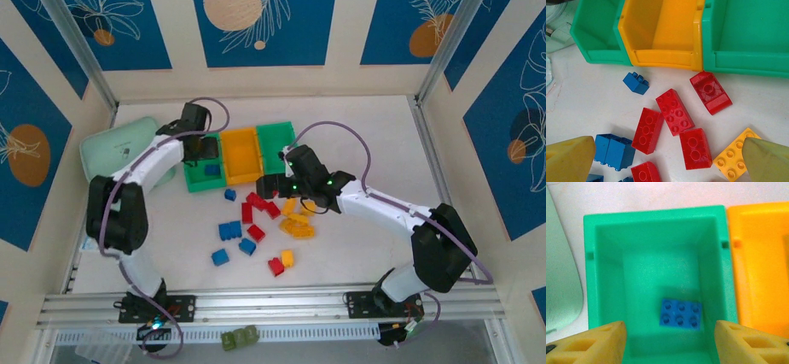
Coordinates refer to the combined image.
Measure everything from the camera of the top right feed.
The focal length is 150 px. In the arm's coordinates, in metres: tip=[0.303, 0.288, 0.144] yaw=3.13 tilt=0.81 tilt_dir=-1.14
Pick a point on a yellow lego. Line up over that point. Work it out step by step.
Yellow lego: at (732, 159)
Where the gripper would land: (703, 136)
Gap right in the image ≈ 0.031 m
Gap up in the image ≈ -0.028 m
Image right, in the arm's axes = (cos(yaw), sin(yaw)) = (cos(3.13), sin(3.13)) = (-1.000, 0.012)
Image up, in the arm's axes = (-sin(yaw), cos(yaw)) = (-0.012, -1.000)
Move = gap right × image right + gap up × image up = 0.031 × (-1.000, 0.012) + (-0.028) × (-0.012, -1.000) = (-0.031, 0.028) m
Target = tip + move = (0.303, 0.288) + (-0.031, 0.028) = (0.272, 0.316) m
Length of the move = √((-0.031)² + 0.028²) = 0.042 m
Lined up to begin with (within 0.02 m)? 0.042 ≥ 0.02, so no
